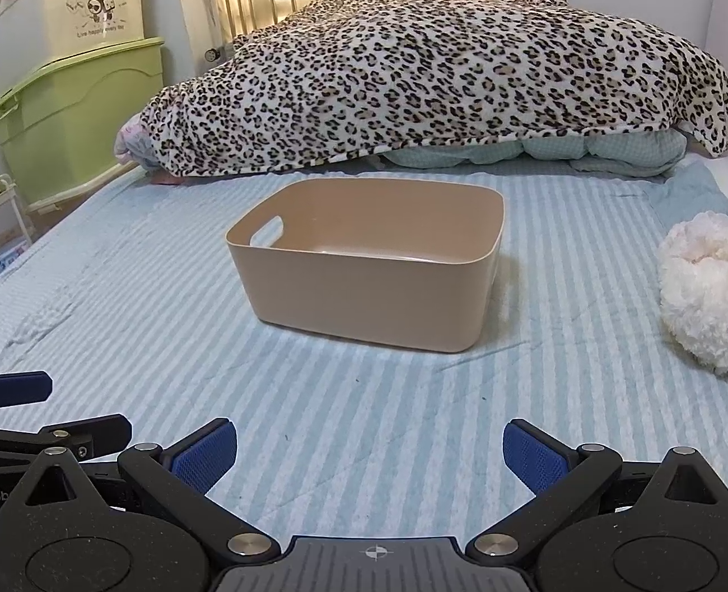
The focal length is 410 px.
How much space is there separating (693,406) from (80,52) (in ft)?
5.274

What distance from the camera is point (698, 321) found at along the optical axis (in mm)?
302

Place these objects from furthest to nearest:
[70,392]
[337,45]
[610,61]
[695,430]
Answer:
1. [337,45]
2. [610,61]
3. [70,392]
4. [695,430]

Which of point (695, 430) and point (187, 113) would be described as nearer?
point (695, 430)

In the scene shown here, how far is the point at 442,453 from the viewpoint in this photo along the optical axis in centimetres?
31.4

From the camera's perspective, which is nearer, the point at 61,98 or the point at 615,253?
the point at 615,253

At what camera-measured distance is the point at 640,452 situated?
0.894 feet

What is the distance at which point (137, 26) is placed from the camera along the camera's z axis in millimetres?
1159

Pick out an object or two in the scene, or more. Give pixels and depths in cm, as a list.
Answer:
- fluffy white plush toy [723, 297]: 29.5 cm

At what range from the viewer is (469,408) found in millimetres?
346

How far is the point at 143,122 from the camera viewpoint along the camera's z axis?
937 millimetres

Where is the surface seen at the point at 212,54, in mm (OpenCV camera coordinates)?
(-615, -991, 1415)

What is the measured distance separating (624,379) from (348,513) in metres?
0.279

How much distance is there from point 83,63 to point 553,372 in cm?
144.1

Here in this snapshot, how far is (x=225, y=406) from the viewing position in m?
0.383

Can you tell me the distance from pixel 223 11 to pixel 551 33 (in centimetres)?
150.0

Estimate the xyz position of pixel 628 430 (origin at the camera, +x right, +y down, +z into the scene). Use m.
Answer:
(0.226, 0.112, 0.292)

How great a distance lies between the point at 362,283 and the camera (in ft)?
1.241
